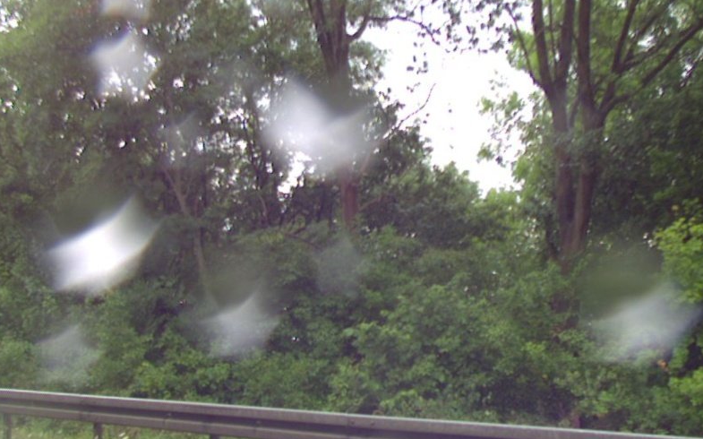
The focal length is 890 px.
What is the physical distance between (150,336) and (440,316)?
5.51 metres

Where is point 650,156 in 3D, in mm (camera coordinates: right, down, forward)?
(4030, -803, 12528)

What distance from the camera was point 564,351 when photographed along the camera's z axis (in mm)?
10208

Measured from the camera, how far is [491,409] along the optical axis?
10355 mm

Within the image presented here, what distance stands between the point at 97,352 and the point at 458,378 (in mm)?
7999

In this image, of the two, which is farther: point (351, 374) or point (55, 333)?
point (55, 333)

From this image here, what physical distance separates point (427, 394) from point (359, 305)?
2.36m

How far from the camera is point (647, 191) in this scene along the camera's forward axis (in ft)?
39.5

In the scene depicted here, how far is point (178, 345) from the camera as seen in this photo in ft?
44.2

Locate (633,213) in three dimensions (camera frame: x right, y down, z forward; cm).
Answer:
(381, -5, 1248)

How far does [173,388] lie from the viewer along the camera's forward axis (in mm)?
13290

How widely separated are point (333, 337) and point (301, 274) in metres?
1.37

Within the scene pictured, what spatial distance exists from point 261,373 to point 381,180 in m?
6.95

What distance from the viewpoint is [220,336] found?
44.2 ft

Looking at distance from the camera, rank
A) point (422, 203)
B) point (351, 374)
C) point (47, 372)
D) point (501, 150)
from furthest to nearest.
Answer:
point (501, 150), point (422, 203), point (47, 372), point (351, 374)

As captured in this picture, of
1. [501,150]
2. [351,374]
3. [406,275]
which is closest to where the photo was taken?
[351,374]

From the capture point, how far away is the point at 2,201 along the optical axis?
18.7 m

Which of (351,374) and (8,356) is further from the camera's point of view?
(8,356)

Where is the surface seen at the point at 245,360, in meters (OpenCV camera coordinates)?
(-1.59, 2.06, 13.19)

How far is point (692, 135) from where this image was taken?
434 inches

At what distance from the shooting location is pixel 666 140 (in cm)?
1276

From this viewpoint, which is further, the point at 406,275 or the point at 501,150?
the point at 501,150

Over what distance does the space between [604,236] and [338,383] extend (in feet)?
16.5
